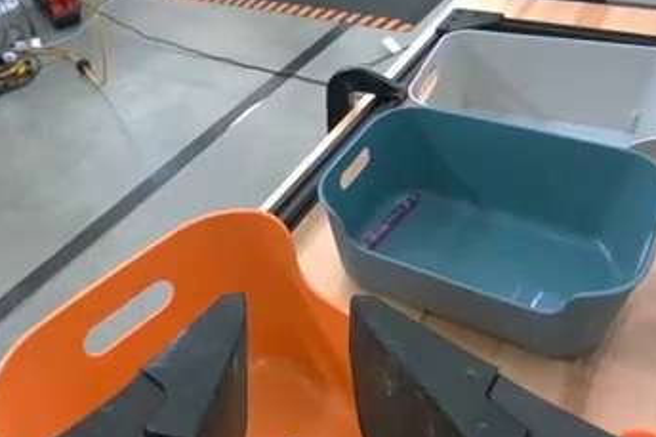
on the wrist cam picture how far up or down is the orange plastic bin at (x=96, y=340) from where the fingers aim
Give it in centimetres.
Down by 13.3 cm

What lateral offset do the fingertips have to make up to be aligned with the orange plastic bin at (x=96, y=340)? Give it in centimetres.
Left by 9.5 cm

